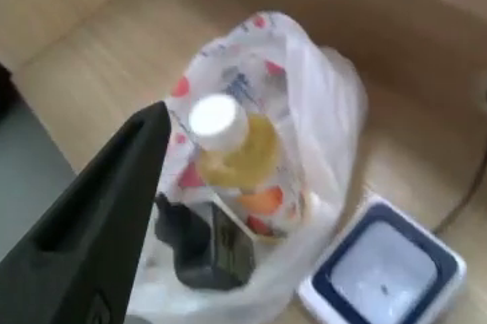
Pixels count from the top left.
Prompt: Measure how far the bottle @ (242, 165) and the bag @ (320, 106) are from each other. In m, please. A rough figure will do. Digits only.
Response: 0.13

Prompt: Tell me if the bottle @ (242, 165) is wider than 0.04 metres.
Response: Yes

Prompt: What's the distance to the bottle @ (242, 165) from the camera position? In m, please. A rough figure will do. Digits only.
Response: 0.32

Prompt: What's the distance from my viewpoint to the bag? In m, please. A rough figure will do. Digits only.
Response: 0.42

